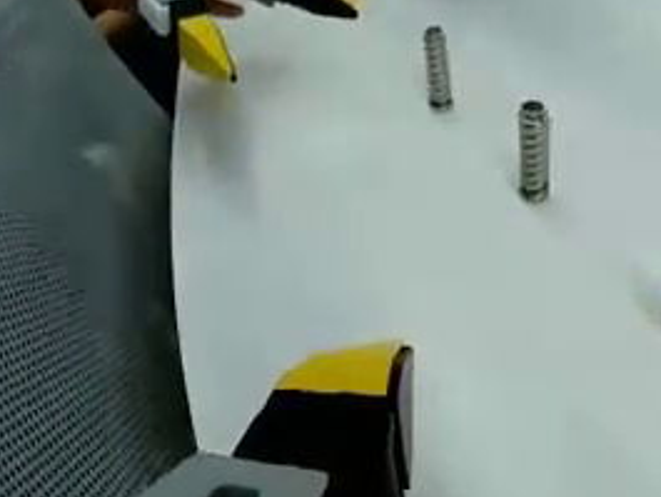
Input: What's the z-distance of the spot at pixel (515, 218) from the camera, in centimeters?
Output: 26.6 cm
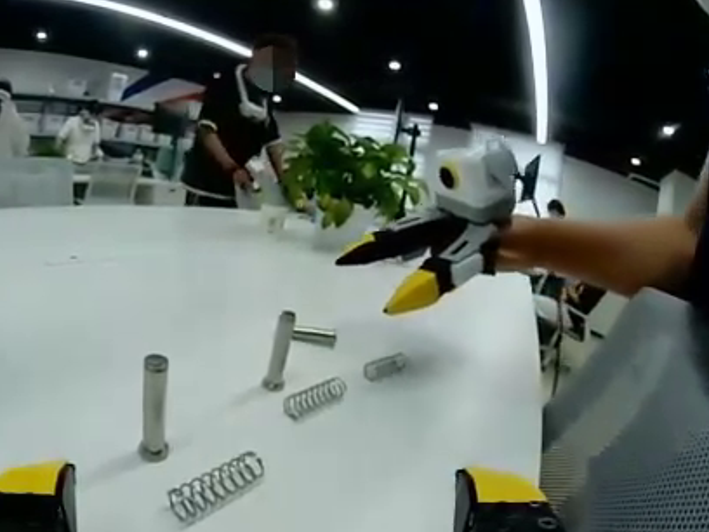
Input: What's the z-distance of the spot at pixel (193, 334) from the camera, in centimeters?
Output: 30.2 cm
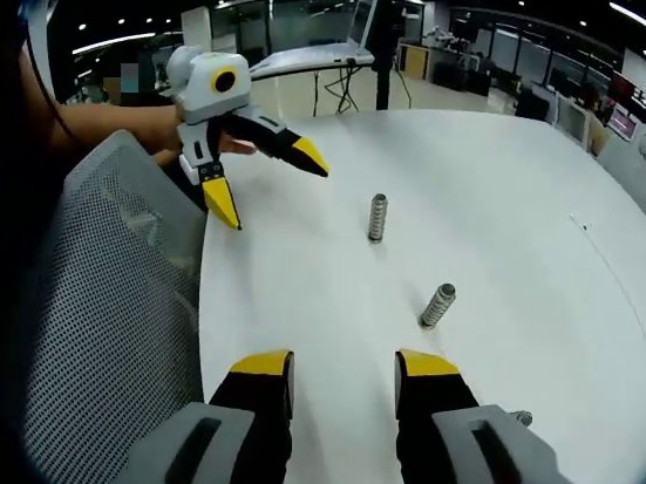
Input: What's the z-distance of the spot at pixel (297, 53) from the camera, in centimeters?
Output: 50.9 cm
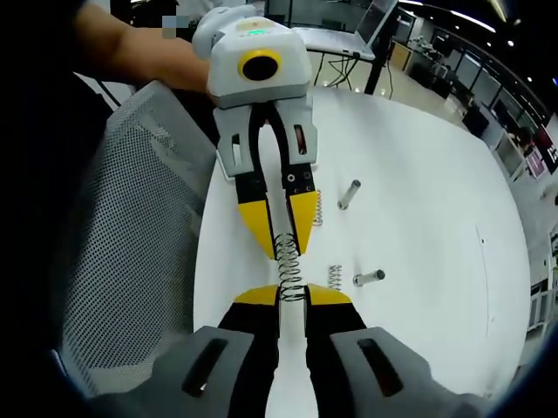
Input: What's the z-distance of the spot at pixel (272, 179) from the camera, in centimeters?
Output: 28.3 cm
